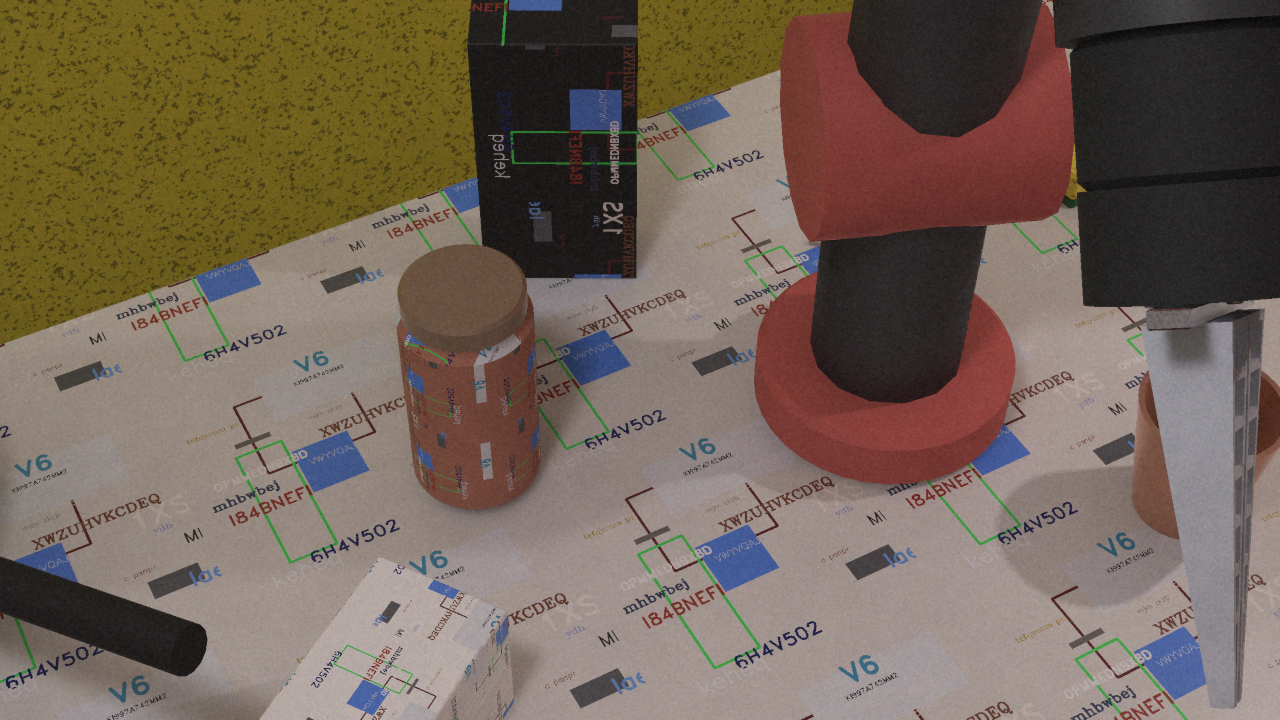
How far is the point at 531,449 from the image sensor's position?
3.172 ft

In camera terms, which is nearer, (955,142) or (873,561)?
(955,142)

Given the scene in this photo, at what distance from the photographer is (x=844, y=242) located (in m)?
0.924

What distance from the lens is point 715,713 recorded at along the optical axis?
899mm

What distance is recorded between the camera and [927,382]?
97.9 centimetres

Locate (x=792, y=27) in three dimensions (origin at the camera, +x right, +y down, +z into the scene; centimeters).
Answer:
(7.1, -15.5, 88.9)

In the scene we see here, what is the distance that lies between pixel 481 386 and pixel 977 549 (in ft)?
0.876

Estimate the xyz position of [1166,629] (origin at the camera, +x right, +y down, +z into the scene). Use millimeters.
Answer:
(258, 132, 933)

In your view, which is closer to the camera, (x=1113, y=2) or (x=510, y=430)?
(x=1113, y=2)

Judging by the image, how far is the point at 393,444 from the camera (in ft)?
3.312

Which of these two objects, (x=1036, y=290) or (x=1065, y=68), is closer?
(x=1065, y=68)

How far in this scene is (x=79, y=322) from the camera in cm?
106.8

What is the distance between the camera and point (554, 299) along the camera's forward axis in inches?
42.63

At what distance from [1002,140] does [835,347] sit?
16.8 centimetres

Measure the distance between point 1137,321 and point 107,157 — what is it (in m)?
0.790

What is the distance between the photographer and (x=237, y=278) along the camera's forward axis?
1.092m

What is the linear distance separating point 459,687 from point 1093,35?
41.0cm
